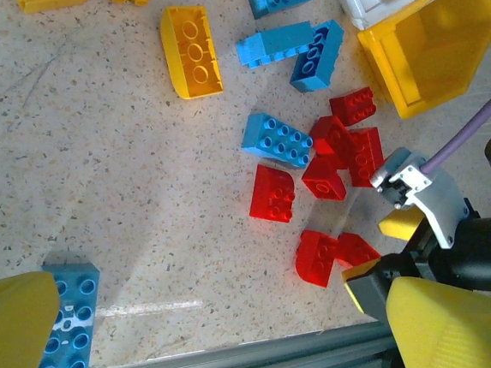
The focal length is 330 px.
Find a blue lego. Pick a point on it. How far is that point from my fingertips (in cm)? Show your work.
Where the fingertips would meet: pixel (221, 292), depth ~ 9.3 cm
Blue lego: pixel (314, 67), depth ~ 30.7 cm
Ahead = object depth - fingertip depth = 30.7 - 9.3 = 21.4 cm
Right of the fingertips ~ 8.9 cm
Down from the fingertips ~ -12.9 cm
Distance = sqrt(ahead**2 + right**2 + down**2) = sqrt(21.4**2 + 8.9**2 + (-12.9)**2) = 26.5 cm
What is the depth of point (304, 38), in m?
0.287
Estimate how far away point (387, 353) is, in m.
0.425
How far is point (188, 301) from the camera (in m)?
0.263
